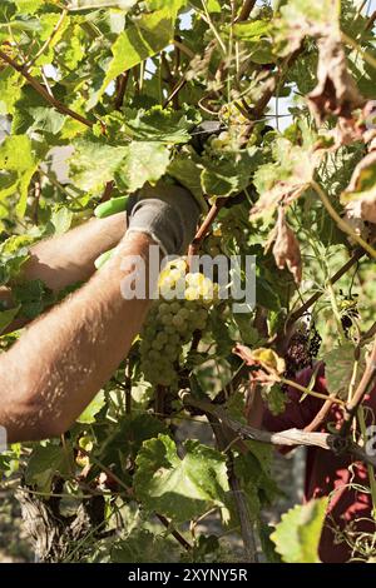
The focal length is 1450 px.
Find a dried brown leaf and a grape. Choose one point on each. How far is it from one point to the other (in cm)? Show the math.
Dried brown leaf: at (334, 83), depth ≈ 145.1 cm
Grape: at (173, 322), depth ≈ 194.2 cm
Gap in the image plane ≈ 29.9 cm
Depth gap = 194.2 − 145.1 = 49.1 cm
Straight-line distance = √(gap in the image plane² + depth gap²) = √(29.9² + 49.1²) = 57.5 cm
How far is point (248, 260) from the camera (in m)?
1.986
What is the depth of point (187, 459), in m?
1.951
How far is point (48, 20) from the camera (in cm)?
200.4
